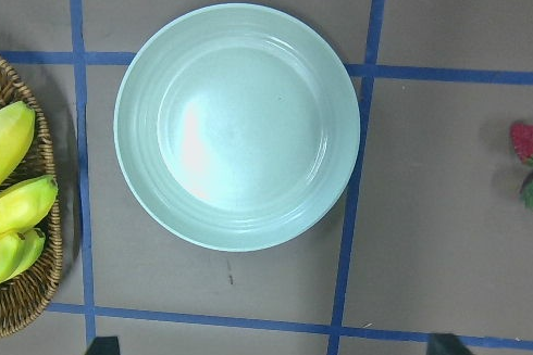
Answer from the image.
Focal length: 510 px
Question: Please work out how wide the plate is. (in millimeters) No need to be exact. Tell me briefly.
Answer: About 196mm across.

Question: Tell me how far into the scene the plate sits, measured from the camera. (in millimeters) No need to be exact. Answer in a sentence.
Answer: The depth is 420mm.

